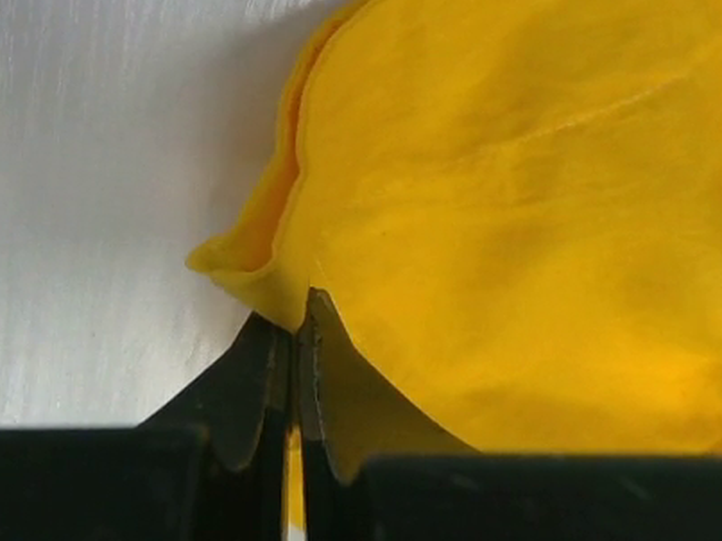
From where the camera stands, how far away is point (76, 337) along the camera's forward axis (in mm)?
158

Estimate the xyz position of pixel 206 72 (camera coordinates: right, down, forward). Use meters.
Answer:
(-0.030, -0.039, 0.133)

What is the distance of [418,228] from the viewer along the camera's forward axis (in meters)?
0.163

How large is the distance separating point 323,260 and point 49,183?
0.061 meters

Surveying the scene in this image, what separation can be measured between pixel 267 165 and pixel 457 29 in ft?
0.161

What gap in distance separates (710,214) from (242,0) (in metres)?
0.127

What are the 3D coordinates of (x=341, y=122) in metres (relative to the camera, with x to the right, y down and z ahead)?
(-0.004, -0.031, 0.145)

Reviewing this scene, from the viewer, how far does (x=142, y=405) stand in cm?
17.8

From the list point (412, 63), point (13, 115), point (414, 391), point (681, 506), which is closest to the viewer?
point (681, 506)

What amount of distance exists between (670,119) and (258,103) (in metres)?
0.096

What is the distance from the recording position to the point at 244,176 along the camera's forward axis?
150 millimetres

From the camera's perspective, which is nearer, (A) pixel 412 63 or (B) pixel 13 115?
(B) pixel 13 115

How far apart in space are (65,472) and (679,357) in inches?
7.93

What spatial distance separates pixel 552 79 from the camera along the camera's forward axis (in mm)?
155

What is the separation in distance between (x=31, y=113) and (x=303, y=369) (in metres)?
0.074

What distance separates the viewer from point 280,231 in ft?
0.486

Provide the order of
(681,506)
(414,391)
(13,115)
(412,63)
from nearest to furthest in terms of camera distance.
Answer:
1. (681,506)
2. (13,115)
3. (412,63)
4. (414,391)

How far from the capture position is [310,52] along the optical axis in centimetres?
13.7

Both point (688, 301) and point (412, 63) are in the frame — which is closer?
point (412, 63)

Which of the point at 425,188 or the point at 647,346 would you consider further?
the point at 647,346

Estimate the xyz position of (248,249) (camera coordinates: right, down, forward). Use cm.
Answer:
(-2.5, -0.5, 15.2)

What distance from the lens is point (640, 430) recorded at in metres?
0.219

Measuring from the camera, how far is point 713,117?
171 mm
